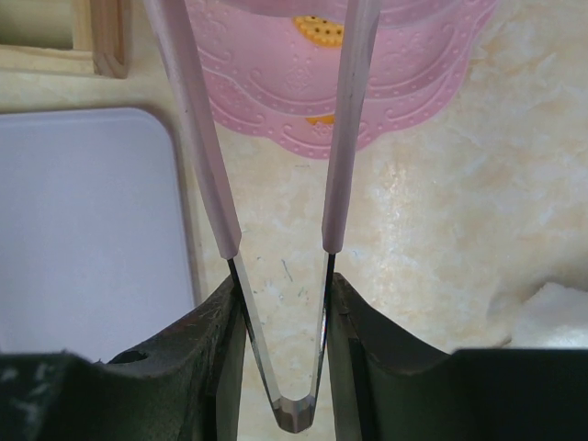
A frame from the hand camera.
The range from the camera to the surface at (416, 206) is 35.6 centimetres.
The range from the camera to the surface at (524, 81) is 32.4 centimetres.
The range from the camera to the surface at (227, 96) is 32.7 centimetres.
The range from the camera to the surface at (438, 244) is 36.5 centimetres.
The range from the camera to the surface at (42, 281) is 39.2 centimetres.
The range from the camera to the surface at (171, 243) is 37.7 centimetres.
